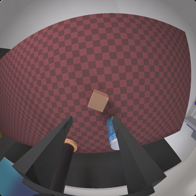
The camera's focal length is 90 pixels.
Question: From the camera's viewpoint, is point 96,145 closer in than the can near 112,134? Reply YES or NO.
Answer: NO.

Question: Let me know the depth of the cube near 98,100.
Answer: Approximately 26.1 cm.

Question: Estimate the camera's range to point 61,24.
Answer: Approximately 22.8 cm.

Question: What distance separates point 171,141 from the camera?
Answer: Approximately 126.2 cm.

